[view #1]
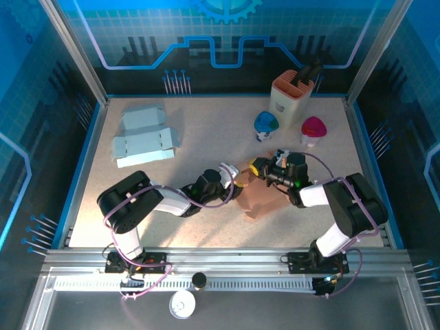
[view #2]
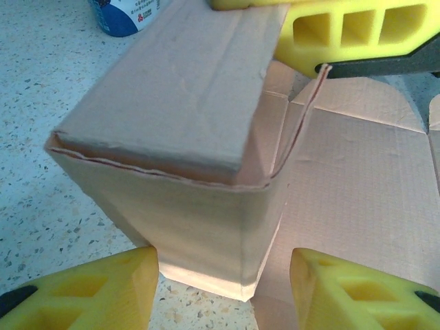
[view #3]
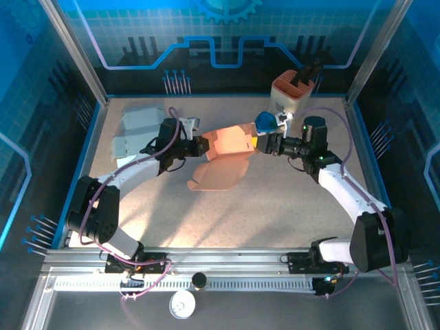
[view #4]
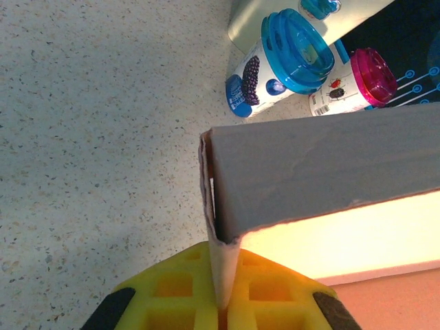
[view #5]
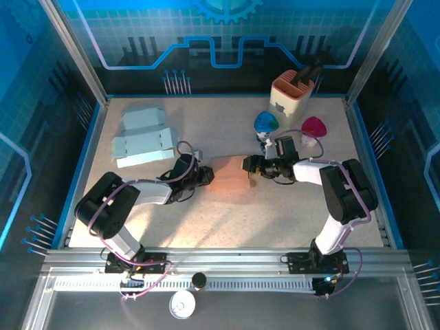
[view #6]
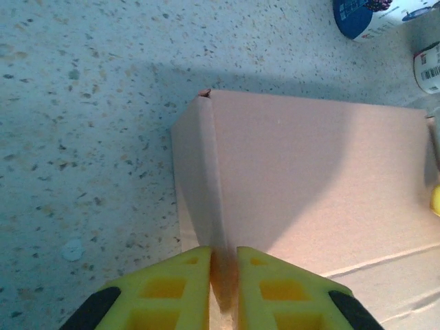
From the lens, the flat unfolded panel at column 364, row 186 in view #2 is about 164 millimeters away.
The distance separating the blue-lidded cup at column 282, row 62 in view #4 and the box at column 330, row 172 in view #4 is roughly 229 millimeters.
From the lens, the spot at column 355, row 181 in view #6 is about 127 millimeters away.
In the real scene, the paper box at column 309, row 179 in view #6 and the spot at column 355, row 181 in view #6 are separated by 30 millimeters, point to point.
